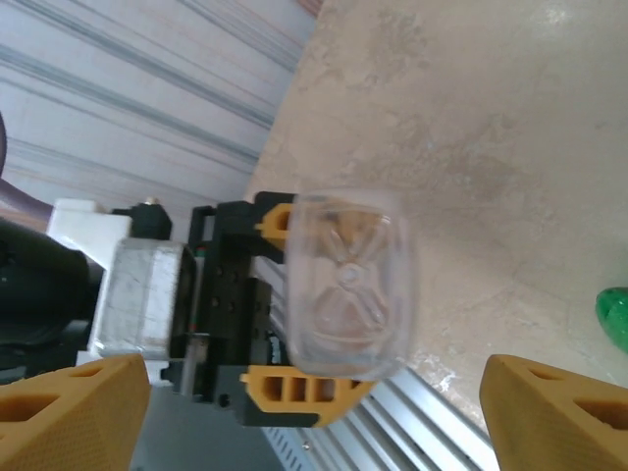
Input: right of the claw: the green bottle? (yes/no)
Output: Yes.
